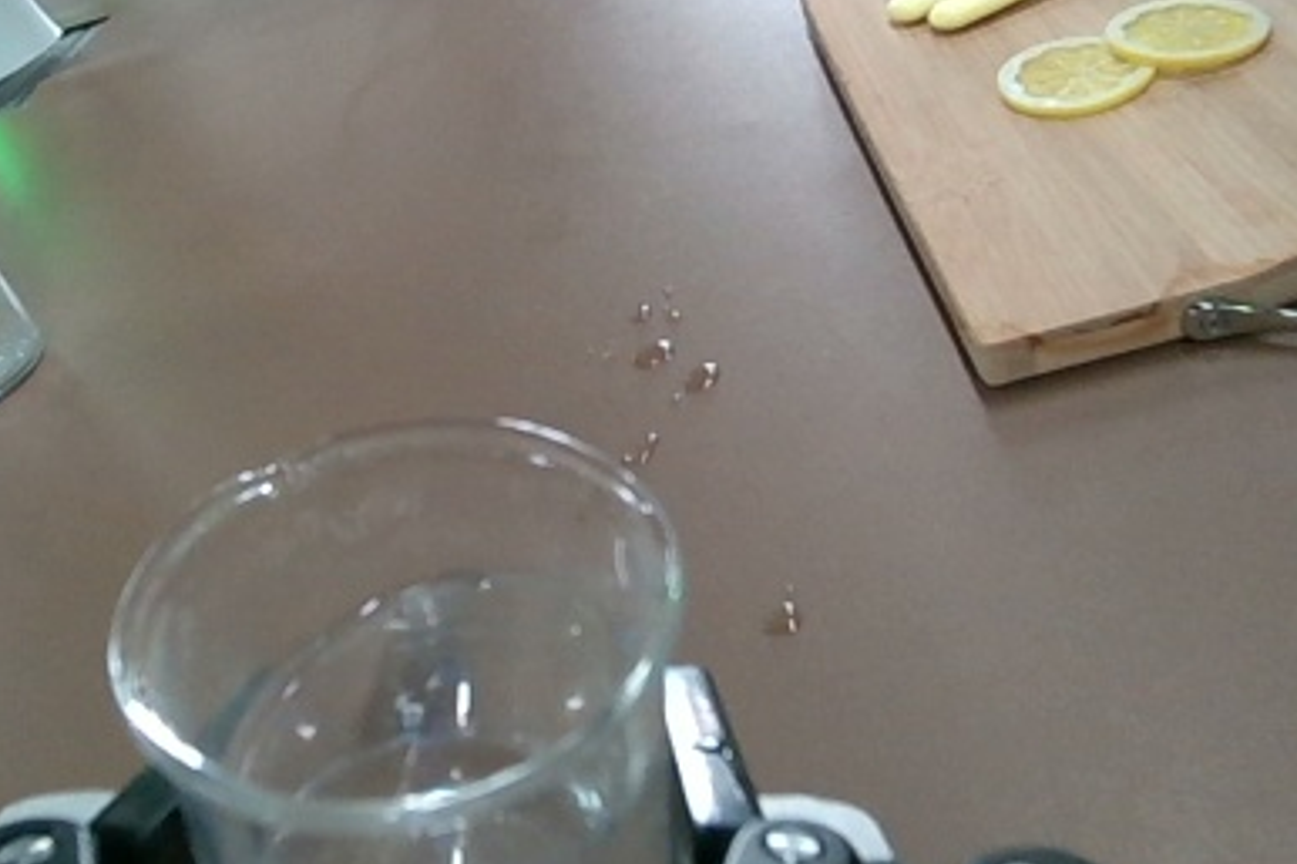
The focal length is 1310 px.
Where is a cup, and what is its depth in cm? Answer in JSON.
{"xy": [391, 660], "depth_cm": 16.1}
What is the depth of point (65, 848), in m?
0.113
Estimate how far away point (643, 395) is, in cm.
46.0
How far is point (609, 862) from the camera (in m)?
0.125
